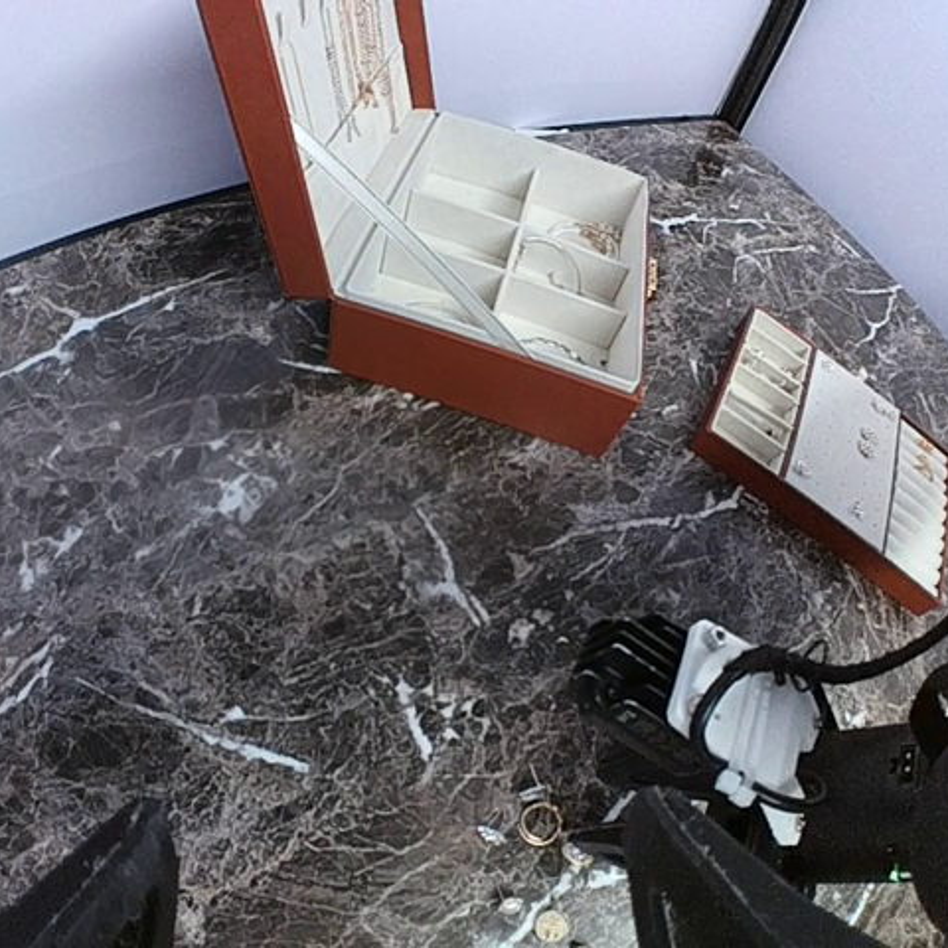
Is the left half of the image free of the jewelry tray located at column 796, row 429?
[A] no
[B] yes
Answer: B
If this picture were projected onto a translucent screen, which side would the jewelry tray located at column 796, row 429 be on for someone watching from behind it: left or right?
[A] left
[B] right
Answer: A
